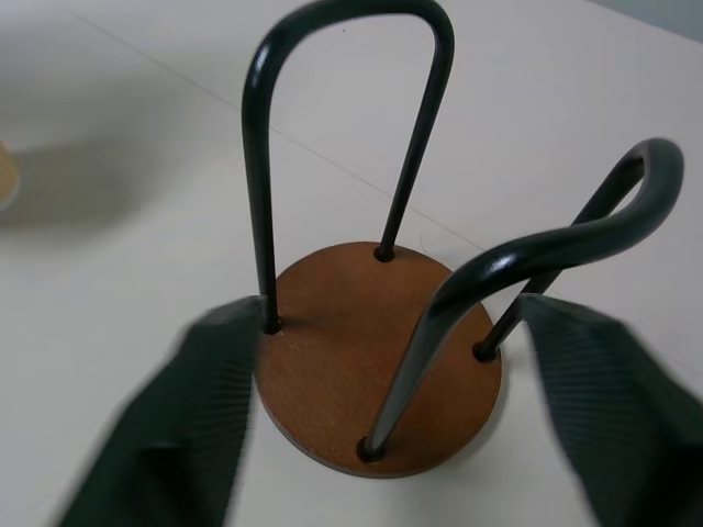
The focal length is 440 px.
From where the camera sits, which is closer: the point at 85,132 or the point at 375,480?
the point at 375,480

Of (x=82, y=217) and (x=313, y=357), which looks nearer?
(x=313, y=357)

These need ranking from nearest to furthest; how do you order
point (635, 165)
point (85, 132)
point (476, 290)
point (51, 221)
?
point (476, 290) → point (635, 165) → point (51, 221) → point (85, 132)

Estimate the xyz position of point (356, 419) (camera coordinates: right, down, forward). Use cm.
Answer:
(0.4, 6.0, 16.4)

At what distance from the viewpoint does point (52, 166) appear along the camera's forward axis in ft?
0.79

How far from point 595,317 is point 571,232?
2.1cm

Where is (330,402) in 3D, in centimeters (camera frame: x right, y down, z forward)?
(-0.6, 5.4, 16.8)

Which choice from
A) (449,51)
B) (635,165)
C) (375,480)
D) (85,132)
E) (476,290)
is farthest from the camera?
(85,132)

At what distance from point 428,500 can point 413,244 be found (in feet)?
0.41

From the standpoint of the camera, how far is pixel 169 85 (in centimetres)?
30.0

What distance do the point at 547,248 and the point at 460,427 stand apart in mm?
118

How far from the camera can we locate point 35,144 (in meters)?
0.25

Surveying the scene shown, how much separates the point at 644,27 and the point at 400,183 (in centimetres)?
44.2

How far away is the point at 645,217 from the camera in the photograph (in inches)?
2.79

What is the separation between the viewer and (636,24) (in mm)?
439

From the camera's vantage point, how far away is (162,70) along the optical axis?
1.016ft

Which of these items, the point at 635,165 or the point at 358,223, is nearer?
the point at 635,165

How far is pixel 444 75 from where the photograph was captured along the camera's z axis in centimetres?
12.9

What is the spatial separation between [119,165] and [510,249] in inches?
9.54

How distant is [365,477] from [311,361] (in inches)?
1.87

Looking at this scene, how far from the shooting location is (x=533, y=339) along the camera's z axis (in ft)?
0.31

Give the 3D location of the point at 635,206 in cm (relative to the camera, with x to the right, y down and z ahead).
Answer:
(4.9, -0.9, 7.2)

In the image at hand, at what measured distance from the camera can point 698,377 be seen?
20.2 centimetres
